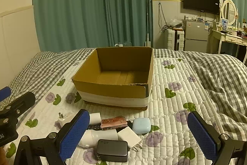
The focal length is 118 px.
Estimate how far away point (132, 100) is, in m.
0.316
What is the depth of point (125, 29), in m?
2.229
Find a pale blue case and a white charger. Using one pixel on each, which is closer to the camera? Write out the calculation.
Pale blue case: pixel (141, 125), depth ≈ 28.9 cm
White charger: pixel (129, 137), depth ≈ 26.0 cm
Compare the depths: 26.0 < 28.9
Answer: white charger
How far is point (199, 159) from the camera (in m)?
0.175
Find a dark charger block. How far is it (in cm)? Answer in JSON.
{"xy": [112, 150], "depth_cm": 20.8}
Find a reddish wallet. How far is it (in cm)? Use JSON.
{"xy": [113, 122], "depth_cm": 28.7}
